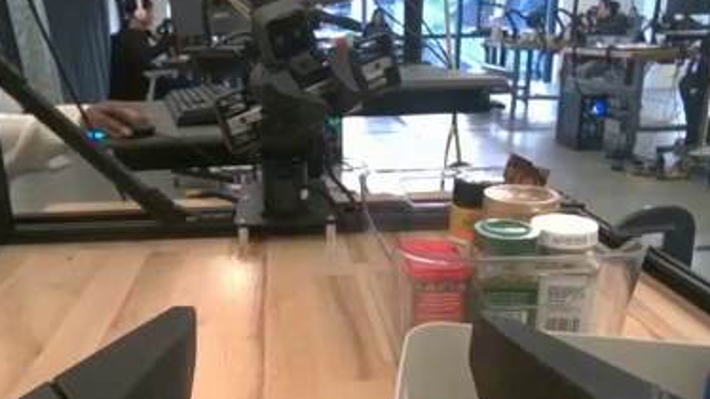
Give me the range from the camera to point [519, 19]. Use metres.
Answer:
about 4.839 m
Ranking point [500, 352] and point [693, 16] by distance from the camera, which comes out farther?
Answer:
point [693, 16]
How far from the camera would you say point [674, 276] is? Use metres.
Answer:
about 0.615 m
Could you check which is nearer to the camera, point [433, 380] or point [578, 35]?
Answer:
point [433, 380]
